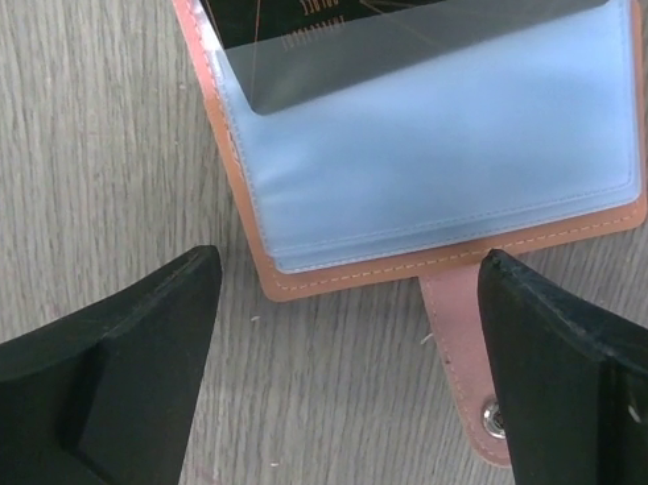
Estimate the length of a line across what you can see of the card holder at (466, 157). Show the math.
True size ≈ 10.2 cm
Opposite edges: (226, 169), (643, 156)
Size in the image = √((643 − 226)² + (169 − 156)²) = 417 px
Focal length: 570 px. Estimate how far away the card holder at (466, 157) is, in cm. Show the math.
Distance from the camera = focal length × true size ÷ size in the image = 570 × 10.2 ÷ 417 = 13.9 cm
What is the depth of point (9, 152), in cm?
14.3
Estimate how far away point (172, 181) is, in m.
0.15
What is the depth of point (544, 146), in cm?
13.8
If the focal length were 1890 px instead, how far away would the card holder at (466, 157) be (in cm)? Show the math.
Distance from the camera = focal length × true size ÷ size in the image = 1890 × 10.2 ÷ 417 = 46.2 cm
